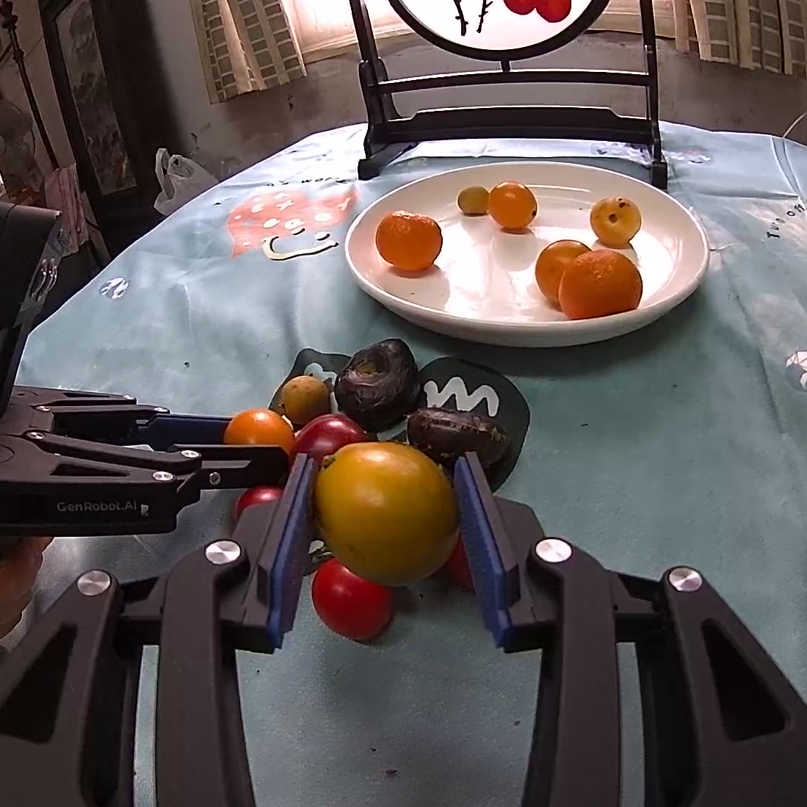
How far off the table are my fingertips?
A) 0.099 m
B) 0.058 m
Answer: B) 0.058 m
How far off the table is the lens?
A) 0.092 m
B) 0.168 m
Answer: B) 0.168 m
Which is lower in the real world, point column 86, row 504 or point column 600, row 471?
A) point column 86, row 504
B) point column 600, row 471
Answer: B) point column 600, row 471
